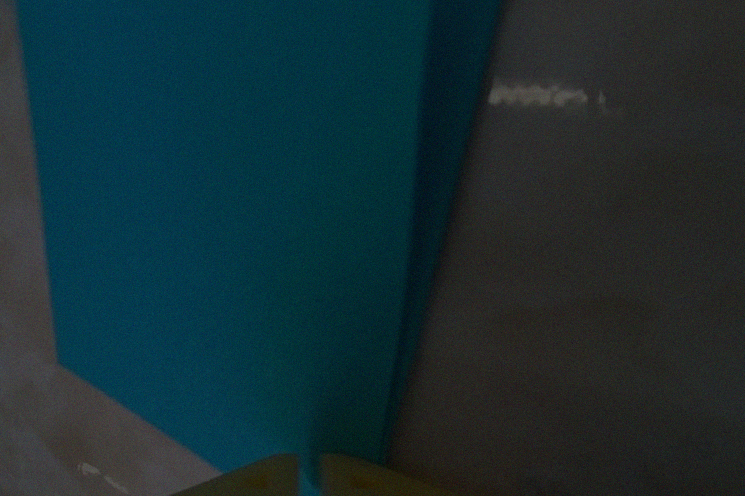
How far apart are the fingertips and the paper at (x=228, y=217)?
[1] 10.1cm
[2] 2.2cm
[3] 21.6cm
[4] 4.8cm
[4]
